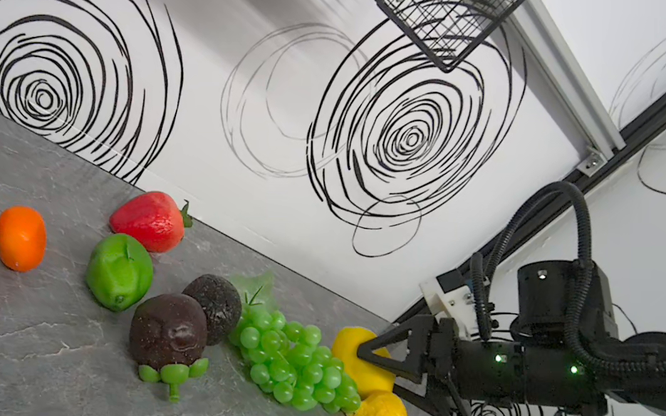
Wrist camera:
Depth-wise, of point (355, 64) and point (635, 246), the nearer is point (355, 64).
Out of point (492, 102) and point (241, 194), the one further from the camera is point (492, 102).
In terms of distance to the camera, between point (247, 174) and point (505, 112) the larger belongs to point (505, 112).
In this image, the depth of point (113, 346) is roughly 32.6 cm.
